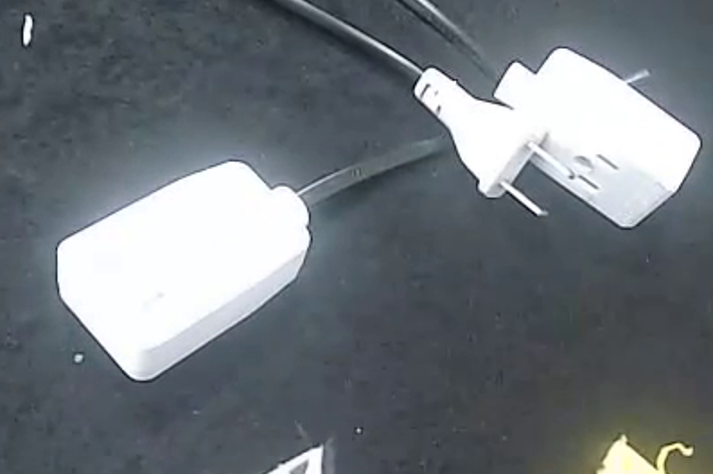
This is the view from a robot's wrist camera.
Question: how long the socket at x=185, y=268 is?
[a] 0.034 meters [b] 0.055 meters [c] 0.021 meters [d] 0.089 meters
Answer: [b]

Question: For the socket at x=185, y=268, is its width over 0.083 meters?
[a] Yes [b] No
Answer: [b]

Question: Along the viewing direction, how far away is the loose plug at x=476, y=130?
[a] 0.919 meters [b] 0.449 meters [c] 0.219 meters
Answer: [c]

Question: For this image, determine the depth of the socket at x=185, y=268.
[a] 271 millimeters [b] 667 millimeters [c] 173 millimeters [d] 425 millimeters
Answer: [c]

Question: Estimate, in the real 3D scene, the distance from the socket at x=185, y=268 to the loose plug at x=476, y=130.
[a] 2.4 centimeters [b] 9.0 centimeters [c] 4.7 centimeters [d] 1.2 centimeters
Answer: [b]

